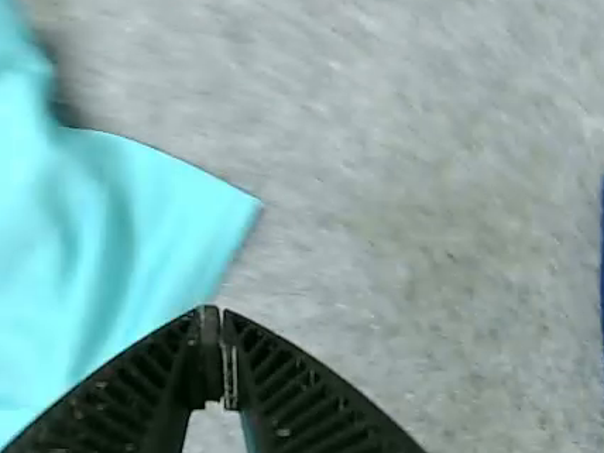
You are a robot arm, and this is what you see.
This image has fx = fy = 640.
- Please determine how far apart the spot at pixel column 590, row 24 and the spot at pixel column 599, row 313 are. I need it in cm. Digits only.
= 15.0
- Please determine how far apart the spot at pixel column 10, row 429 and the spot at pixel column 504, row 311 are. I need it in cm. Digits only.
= 22.5
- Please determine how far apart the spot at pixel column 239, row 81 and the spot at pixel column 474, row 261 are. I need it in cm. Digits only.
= 14.2
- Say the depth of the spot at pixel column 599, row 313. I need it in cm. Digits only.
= 31.3
